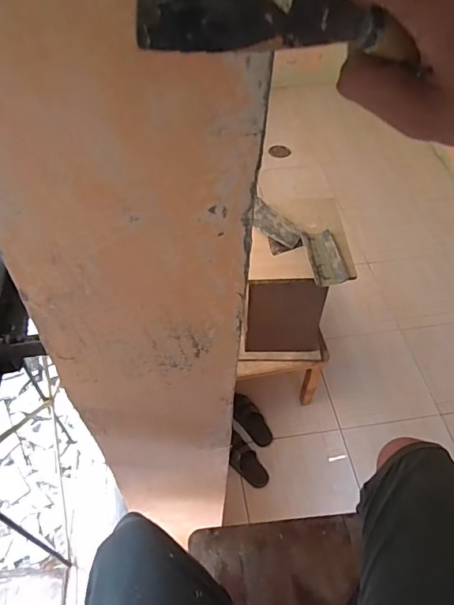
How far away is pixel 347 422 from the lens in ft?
5.75

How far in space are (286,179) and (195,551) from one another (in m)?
2.04

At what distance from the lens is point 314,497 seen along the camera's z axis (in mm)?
1596

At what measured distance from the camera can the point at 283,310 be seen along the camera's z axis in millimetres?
1488

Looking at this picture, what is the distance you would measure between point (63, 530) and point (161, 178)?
168.8 centimetres

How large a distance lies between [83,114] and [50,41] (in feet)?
0.14

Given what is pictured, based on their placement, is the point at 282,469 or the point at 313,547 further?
the point at 282,469

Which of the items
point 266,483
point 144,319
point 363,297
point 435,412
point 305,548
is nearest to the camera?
point 144,319

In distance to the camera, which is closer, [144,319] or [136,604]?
[144,319]

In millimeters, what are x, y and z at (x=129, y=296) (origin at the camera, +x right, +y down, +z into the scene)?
(-82, -5, 388)

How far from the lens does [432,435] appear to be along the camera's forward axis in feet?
5.75

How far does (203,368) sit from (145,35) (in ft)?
1.22

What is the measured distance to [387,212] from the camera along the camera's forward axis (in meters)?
2.46

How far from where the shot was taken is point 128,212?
0.31 m

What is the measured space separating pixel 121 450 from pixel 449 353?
162.6cm

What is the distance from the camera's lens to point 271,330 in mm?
1497

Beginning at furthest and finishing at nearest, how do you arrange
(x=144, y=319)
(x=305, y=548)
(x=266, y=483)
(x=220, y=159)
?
(x=266, y=483) → (x=305, y=548) → (x=144, y=319) → (x=220, y=159)

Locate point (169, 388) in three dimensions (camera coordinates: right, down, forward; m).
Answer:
(-0.065, 0.097, 0.522)

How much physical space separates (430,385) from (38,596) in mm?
1581

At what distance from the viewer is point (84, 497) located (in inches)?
67.77

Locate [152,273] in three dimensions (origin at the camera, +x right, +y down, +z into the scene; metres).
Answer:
(-0.060, -0.023, 0.372)

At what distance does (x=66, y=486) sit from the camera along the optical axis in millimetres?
1729

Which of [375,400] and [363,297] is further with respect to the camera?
[363,297]
